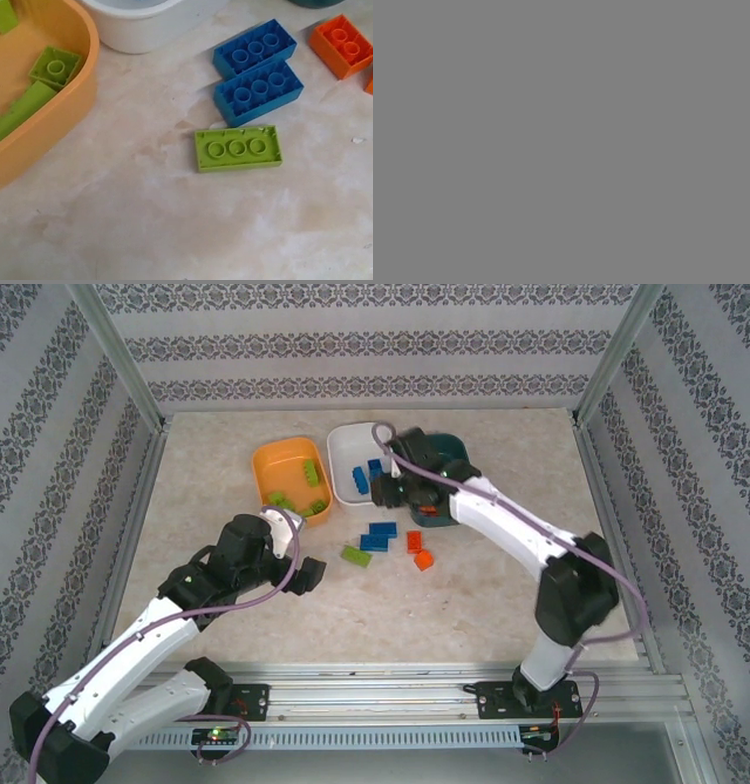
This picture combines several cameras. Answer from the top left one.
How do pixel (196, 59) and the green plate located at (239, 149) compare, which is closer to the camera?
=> green plate located at (239, 149)
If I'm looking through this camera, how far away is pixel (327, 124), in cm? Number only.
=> 32
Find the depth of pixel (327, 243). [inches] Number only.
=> 11
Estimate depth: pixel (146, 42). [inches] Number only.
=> 13
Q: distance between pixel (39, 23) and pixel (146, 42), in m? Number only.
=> 0.10
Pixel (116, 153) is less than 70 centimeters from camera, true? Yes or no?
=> yes
